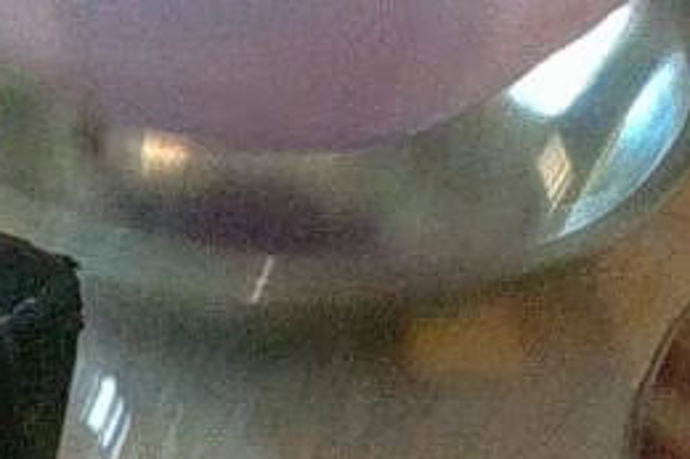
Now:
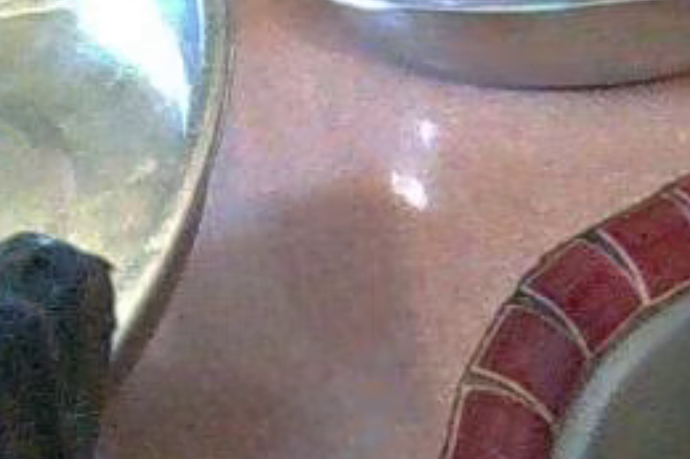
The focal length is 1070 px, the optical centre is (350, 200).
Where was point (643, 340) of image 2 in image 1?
out of view
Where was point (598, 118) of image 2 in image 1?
out of view
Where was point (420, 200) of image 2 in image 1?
hidden
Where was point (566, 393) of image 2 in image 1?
out of view
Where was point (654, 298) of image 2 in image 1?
out of view
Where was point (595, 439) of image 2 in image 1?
out of view
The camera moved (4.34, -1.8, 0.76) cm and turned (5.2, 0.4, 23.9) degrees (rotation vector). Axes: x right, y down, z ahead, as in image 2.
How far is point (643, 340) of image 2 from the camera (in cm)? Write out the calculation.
Match in image 1: out of view, so can't triangulate
Depth by eye ≈ 18.9 cm
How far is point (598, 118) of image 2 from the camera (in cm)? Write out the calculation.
Match in image 1: out of view, so can't triangulate
Depth by eye ≈ 23.3 cm
